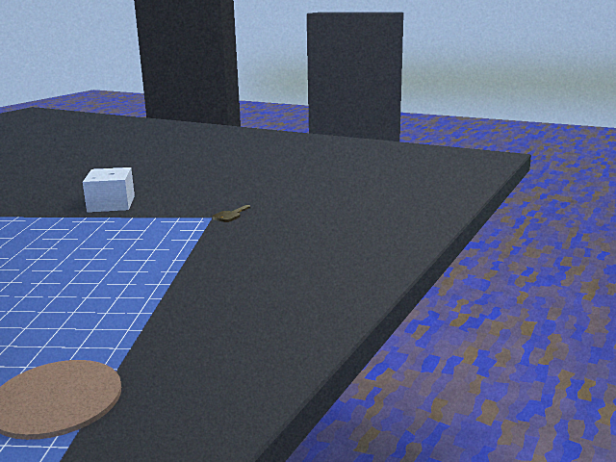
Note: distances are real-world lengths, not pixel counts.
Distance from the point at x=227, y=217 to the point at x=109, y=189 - 6 inches
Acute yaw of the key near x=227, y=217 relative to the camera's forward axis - 34°
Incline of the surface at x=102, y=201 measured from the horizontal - 90°
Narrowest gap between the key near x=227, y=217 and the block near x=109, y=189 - 5 inches
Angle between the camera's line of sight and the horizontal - 21°
